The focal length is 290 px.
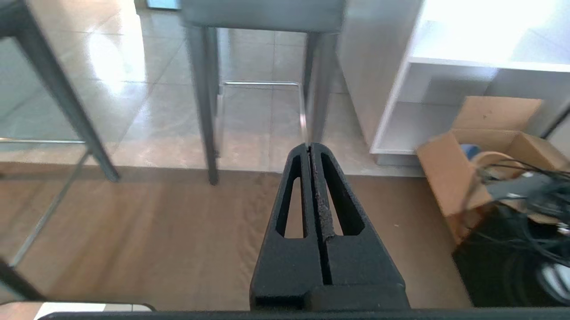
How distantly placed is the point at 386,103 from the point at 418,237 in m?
0.443

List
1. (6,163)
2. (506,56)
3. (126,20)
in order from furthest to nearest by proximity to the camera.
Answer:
(126,20) > (6,163) > (506,56)

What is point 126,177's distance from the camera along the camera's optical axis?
3.316 feet

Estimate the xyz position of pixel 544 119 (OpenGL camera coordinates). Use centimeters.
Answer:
(88.2, 14.0, -96.6)

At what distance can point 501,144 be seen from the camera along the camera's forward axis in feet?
3.305

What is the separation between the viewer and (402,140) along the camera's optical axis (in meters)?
1.064

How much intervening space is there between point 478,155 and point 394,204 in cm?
30.5

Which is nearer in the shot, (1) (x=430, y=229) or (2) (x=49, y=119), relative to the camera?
(1) (x=430, y=229)

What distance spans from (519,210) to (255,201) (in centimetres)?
72.6

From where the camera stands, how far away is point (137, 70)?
1.565m

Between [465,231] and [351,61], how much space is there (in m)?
0.872

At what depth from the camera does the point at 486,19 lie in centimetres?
103.8

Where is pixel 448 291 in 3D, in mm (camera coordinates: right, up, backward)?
(458, -371, -801)

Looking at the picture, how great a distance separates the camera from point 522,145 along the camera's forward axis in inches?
37.47

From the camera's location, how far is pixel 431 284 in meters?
0.812

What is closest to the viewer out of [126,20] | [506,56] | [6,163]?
[506,56]

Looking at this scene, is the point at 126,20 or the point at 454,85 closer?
the point at 454,85

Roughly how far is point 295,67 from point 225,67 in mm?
416

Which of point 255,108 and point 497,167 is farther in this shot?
point 255,108

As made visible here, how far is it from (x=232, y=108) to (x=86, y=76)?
2.704 feet

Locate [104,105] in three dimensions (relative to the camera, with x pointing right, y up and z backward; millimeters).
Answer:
(-844, 258, -1310)

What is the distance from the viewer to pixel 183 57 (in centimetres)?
172.1

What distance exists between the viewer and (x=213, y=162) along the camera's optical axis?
0.953 metres
